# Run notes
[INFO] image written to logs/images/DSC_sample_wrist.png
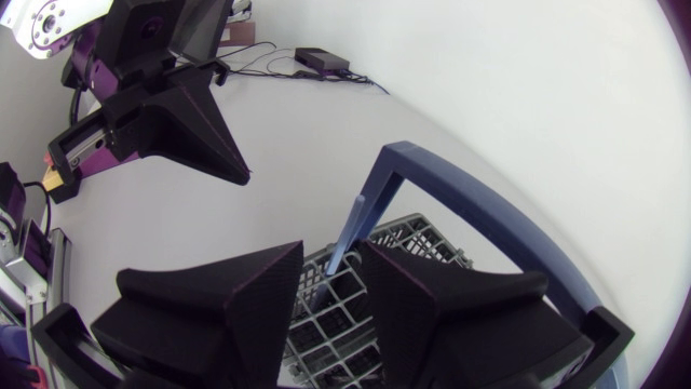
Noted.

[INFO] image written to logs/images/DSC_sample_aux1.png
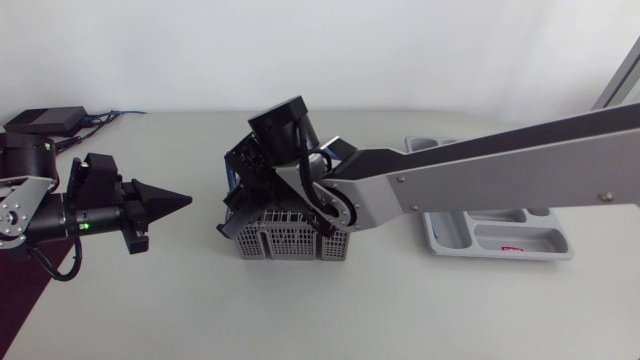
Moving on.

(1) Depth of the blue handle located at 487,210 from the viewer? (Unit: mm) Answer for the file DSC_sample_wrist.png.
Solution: 74 millimeters
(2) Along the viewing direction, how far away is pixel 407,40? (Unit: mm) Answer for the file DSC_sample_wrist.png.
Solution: 664 millimeters
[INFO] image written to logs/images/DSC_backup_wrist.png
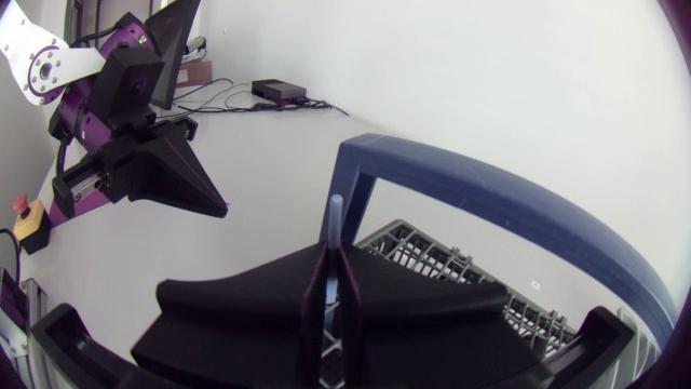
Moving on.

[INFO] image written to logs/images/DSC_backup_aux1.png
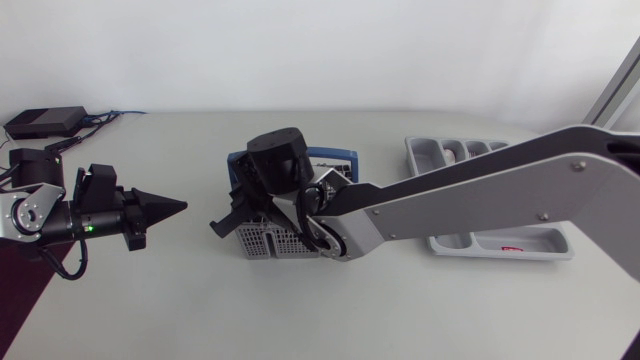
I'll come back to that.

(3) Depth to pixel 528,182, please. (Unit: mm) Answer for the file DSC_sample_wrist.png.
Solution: 476 millimeters
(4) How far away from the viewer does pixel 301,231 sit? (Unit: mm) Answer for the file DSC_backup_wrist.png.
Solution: 336 millimeters
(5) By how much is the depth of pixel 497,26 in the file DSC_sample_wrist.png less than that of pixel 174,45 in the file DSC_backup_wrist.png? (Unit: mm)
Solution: 94 millimeters
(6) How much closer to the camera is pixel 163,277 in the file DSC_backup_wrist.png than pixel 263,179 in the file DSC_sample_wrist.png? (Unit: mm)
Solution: 153 millimeters
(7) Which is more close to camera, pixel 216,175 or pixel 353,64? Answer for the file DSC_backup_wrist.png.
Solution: pixel 216,175
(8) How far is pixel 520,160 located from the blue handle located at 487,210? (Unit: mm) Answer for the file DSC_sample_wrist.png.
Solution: 582 millimeters
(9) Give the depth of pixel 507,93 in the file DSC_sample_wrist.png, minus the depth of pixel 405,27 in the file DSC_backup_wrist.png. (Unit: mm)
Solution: -110 millimeters
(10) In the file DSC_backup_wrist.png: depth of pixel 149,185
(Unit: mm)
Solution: 149 millimeters
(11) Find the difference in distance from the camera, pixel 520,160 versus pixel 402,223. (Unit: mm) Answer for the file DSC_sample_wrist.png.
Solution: 288 millimeters
